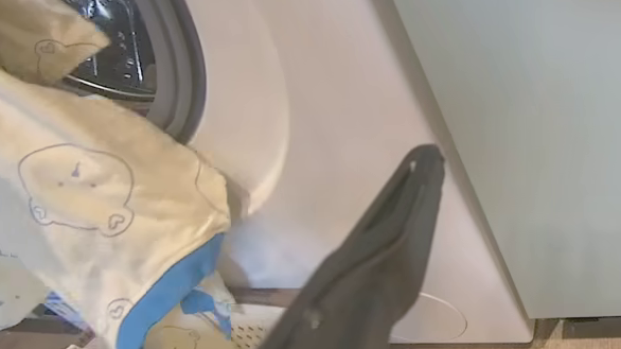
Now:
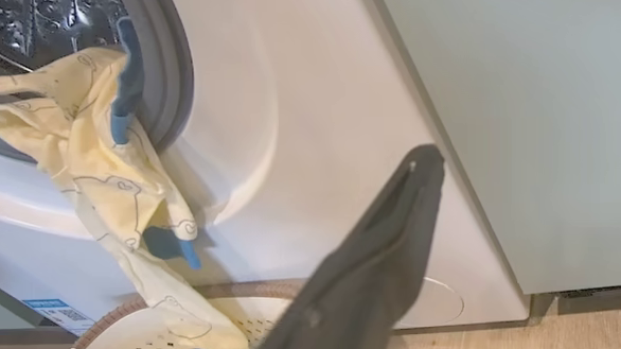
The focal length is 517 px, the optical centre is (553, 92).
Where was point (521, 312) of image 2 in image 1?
[525, 335]
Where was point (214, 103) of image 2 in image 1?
[225, 111]
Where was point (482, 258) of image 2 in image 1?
[488, 279]
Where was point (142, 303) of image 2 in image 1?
hidden
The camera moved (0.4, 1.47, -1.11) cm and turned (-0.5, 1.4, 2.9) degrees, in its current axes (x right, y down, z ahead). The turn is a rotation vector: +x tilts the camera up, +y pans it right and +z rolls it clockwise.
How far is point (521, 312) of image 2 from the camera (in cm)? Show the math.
In image 1: (525, 335)
Lens distortion: small
With the camera's turn undone = (525, 335) rotated by (0.5, -1.4, -2.9) degrees = (525, 331)
Disparity in y = 331 - 312 = 19 px
Pixels from centre = 331 - 92 = 239 px
Depth = (focal length * move down - pixels from centre * move ahead) / disparity = (517 * 1.47 - 239 * (-1.11)) / 19 = (759.99 - (-265.29)) / 19 = 1025.28 / 19 = 54.0 cm
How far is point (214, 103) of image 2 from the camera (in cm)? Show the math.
In image 1: (225, 111)
Lens distortion: small
With the camera's turn undone = (225, 111) rotated by (0.5, -1.4, -2.9) degrees = (208, 124)
Disparity in y = 124 - 103 = 21 px
Pixels from centre = 124 - 92 = 32 px
Depth = (focal length * move down - pixels from centre * move ahead) / disparity = (517 * 1.47 - 32 * (-1.11)) / 21 = (759.99 - (-35.52)) / 21 = 795.51 / 21 = 37.9 cm
